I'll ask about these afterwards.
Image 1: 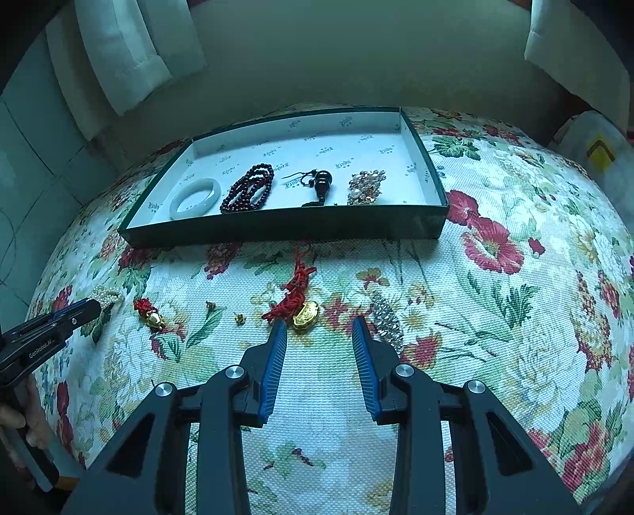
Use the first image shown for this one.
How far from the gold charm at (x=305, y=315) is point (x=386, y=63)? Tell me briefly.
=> It comes to 0.538 m.
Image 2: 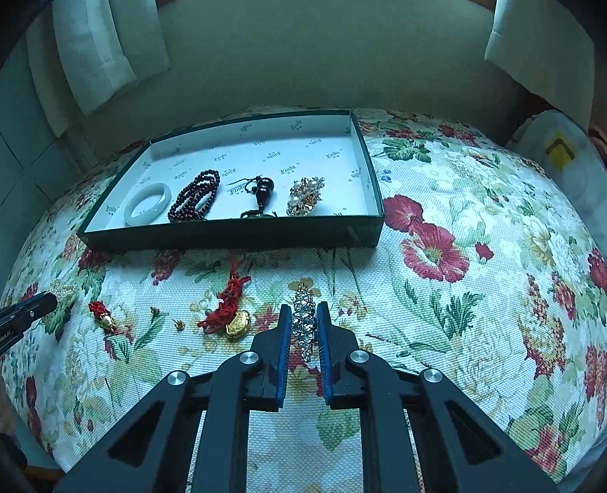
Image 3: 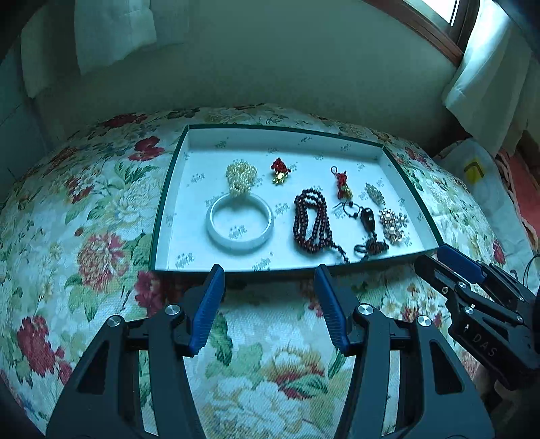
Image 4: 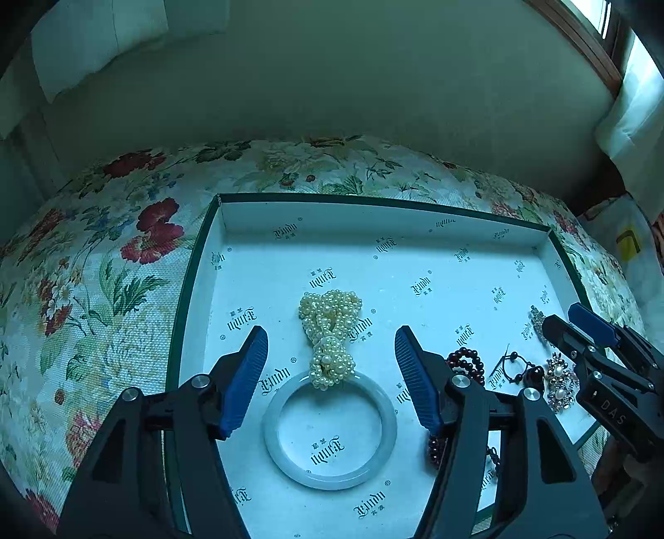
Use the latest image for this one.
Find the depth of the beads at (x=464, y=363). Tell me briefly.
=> Estimated at 0.137 m.
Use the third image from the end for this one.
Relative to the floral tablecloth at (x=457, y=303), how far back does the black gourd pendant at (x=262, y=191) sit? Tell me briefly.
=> Around 0.074 m deeper.
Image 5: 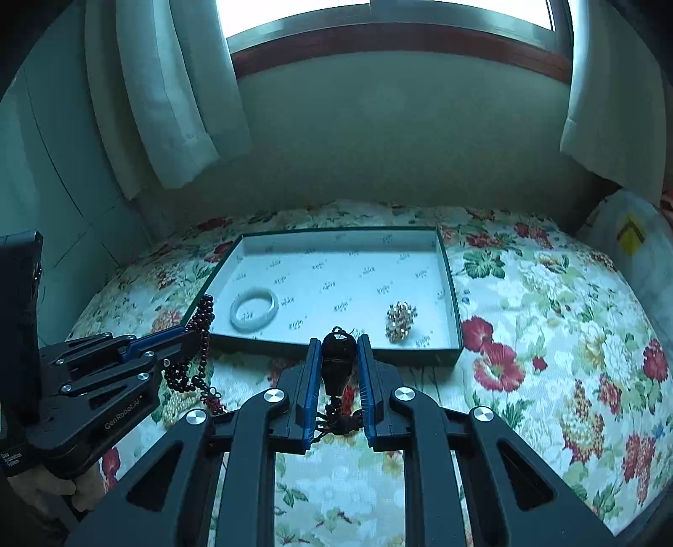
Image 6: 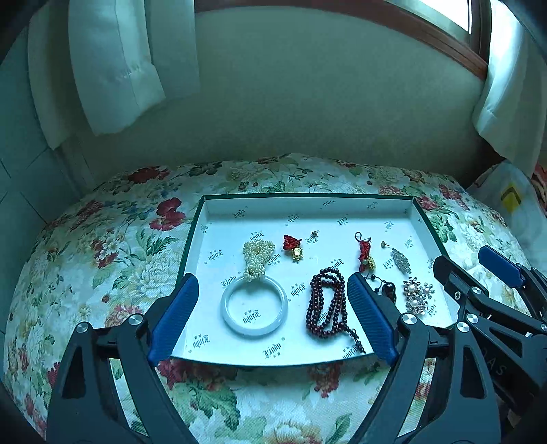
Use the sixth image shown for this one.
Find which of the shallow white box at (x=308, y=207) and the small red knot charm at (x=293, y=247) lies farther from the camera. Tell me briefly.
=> I think the shallow white box.
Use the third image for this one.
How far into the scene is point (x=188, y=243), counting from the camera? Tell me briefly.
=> It's 0.192 m away.
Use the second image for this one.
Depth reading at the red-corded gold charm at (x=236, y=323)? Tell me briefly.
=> Around 0.149 m.
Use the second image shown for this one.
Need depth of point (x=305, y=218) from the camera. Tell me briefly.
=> Close to 0.161 m.
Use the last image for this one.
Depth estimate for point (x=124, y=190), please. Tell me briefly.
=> Approximately 0.385 m.
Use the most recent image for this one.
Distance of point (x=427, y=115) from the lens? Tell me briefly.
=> Around 0.405 m.
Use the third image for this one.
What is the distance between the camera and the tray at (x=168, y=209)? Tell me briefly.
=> Approximately 0.191 m.
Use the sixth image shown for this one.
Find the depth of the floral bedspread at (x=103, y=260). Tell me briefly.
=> Estimated at 0.241 m.
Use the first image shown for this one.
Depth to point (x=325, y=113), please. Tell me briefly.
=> I'd say 0.291 m.
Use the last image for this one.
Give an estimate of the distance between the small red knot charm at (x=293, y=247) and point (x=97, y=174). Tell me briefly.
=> 0.602 m
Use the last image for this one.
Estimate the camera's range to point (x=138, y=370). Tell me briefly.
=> It's 0.044 m away.
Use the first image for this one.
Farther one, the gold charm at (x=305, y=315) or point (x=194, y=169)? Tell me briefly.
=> Point (x=194, y=169) is further away.
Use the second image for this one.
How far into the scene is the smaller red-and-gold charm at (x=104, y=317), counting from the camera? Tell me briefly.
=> The camera is 0.151 m from the smaller red-and-gold charm at (x=104, y=317).
